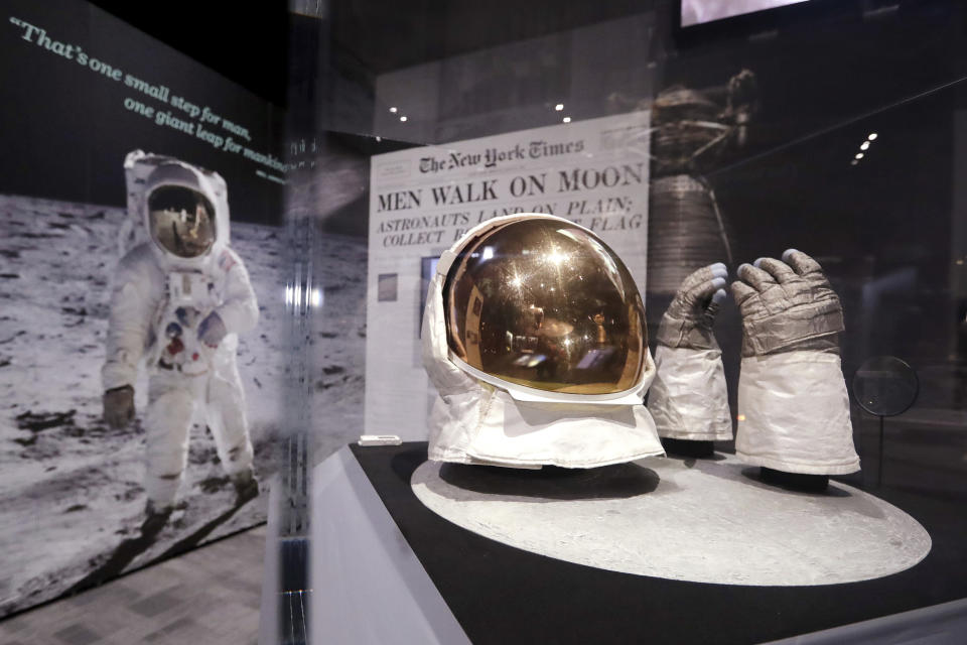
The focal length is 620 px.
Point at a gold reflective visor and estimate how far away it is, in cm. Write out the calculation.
Position in the image: (546, 308)
Endpoints: (451, 266), (643, 353)
Size in pixels = √((643 - 451)² + (353 - 266)²) = 211 px
Physical size ≈ 31.0 cm
Depth = focal length · physical size / size in pixels = 620 · 31.0 / 211 = 91.1 cm
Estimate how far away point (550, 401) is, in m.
0.864
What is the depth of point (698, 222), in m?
1.246
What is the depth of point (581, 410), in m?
0.883
